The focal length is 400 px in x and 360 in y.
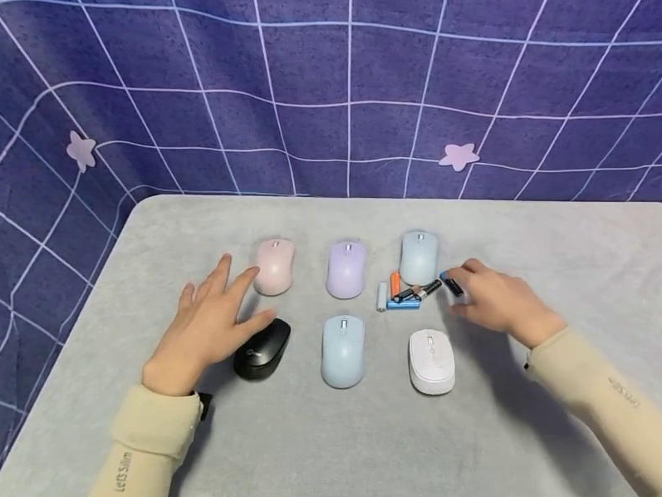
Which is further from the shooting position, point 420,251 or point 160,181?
point 160,181

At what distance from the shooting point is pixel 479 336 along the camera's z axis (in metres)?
0.555

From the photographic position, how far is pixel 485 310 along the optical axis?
0.445m

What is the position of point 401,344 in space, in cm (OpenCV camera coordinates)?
(10.0, 15.1, 54.5)

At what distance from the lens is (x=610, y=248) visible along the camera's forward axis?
2.056 feet

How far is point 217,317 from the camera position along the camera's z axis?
0.446 meters

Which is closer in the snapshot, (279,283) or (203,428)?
(203,428)

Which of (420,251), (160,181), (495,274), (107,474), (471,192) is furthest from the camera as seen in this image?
(160,181)

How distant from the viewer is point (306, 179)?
2.347 feet

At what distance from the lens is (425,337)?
531mm

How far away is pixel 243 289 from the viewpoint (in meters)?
0.492

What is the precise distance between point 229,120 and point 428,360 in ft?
1.571

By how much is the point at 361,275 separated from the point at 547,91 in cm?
37.9

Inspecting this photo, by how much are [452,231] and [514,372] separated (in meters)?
0.272

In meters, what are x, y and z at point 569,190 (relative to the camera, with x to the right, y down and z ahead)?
(0.424, -0.114, 0.668)

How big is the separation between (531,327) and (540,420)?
0.171 meters

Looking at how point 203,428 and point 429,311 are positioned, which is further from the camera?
point 429,311

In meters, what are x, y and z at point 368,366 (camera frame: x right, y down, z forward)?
(0.052, 0.179, 0.535)

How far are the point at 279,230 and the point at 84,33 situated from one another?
374 millimetres

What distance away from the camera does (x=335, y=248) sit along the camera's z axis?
25.04 inches

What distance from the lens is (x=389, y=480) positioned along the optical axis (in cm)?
44.4

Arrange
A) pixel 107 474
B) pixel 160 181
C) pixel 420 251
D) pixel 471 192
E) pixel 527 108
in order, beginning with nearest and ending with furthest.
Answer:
pixel 107 474 → pixel 527 108 → pixel 420 251 → pixel 471 192 → pixel 160 181

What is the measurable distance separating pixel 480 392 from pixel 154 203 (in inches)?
25.71
